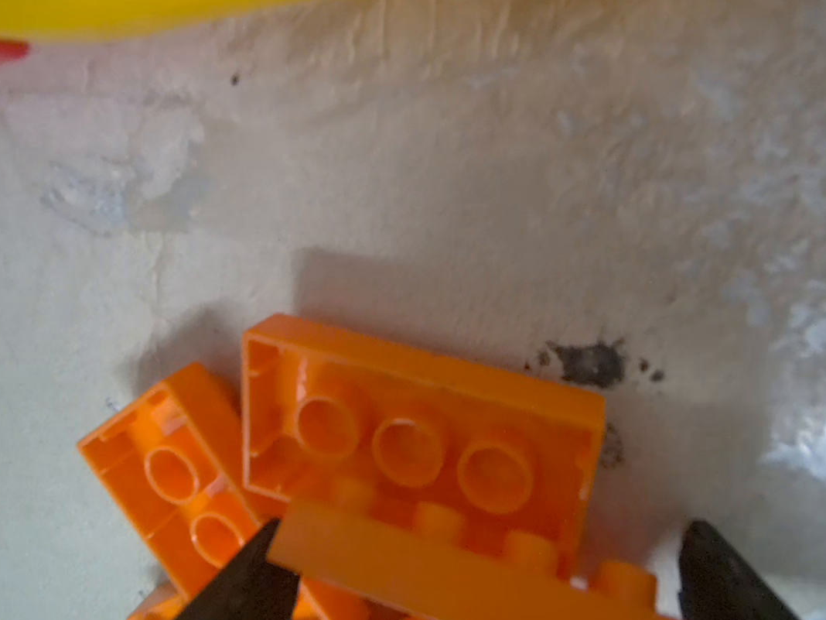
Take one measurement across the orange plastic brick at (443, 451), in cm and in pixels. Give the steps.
Physical size ≈ 6.4 cm
Edge pixels: (244, 401), (590, 488)
Size in pixels = √((590 - 244)² + (488 - 401)²) = 357 px
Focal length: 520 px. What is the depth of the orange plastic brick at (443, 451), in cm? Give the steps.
Distance = focal length · physical size / size in pixels = 520 · 6.4 / 357 = 9.3 cm
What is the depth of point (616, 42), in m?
0.080
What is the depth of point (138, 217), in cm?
10.9
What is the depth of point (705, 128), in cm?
8.0
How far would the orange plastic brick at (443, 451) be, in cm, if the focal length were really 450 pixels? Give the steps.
Distance = focal length · physical size / size in pixels = 450 · 6.4 / 357 = 8.1 cm
